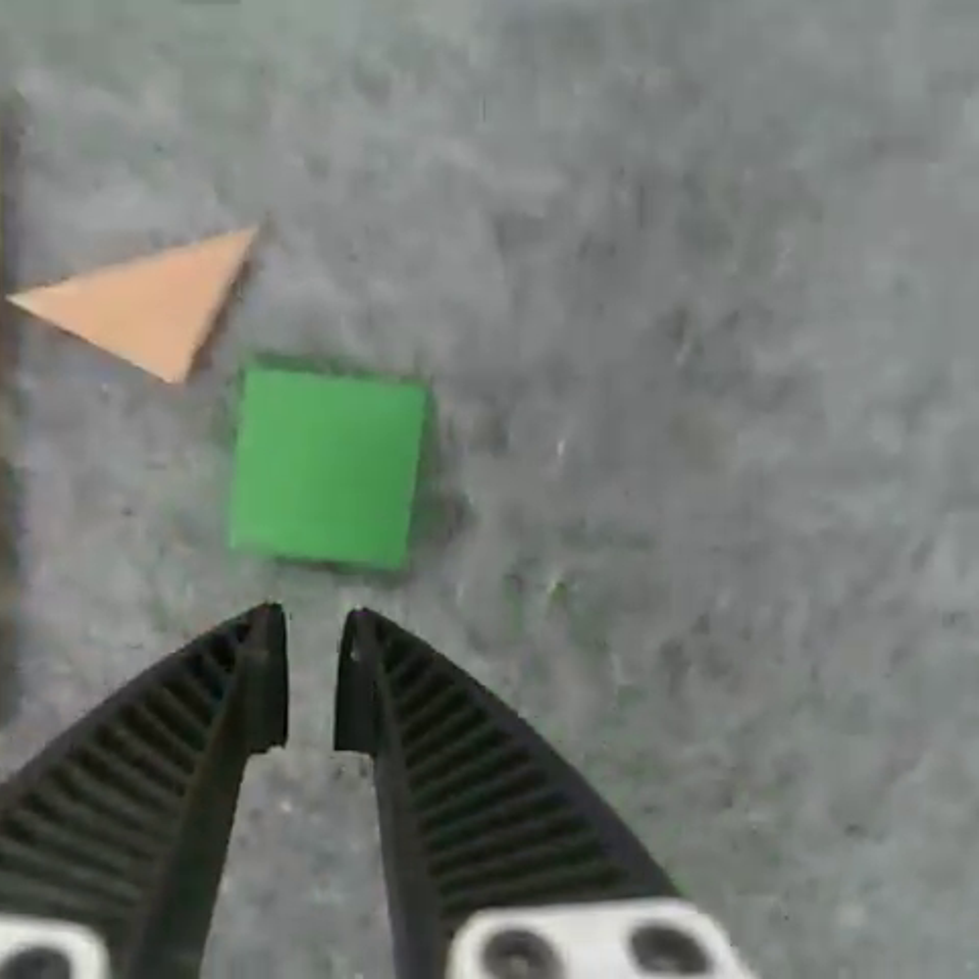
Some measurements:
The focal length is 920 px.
1. How wide should I open the fingers to get around the green square located at (329, 464)? Use cm. Reply in plain English.
3.6 centimeters
2. Distance from the green square located at (329, 464) to the tan triangle located at (145, 300)? Use cm. Reply in plain English.
Around 4.8 centimeters, point to point.
